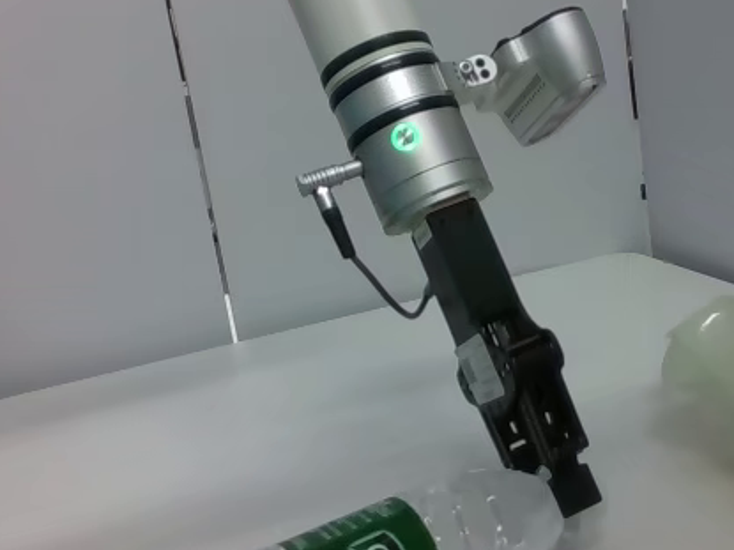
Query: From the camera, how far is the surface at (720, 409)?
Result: About 21.9 inches
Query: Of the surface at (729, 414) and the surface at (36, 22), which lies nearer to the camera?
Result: The surface at (729, 414)
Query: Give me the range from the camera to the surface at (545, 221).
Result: About 39.3 inches
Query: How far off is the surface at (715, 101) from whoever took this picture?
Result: About 33.7 inches
